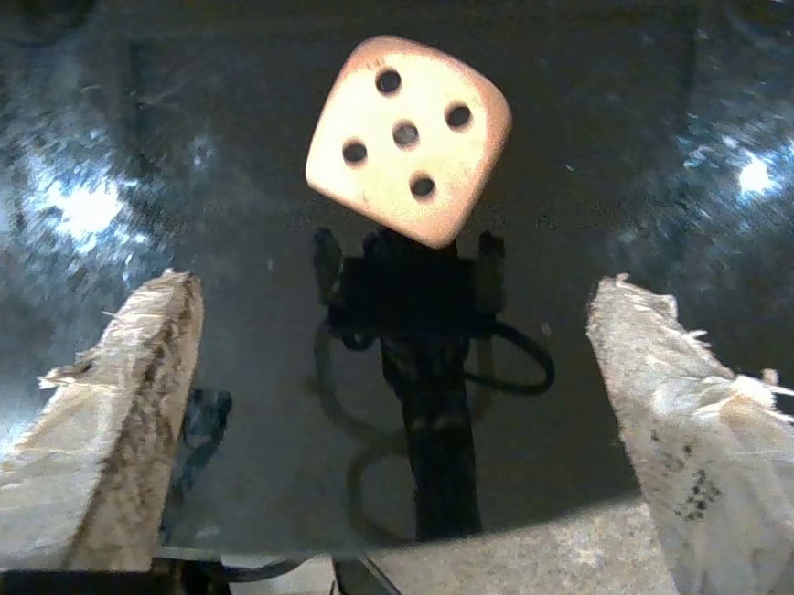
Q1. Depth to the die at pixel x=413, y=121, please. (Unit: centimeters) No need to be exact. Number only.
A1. 17

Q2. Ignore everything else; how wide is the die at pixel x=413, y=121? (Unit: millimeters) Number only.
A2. 53

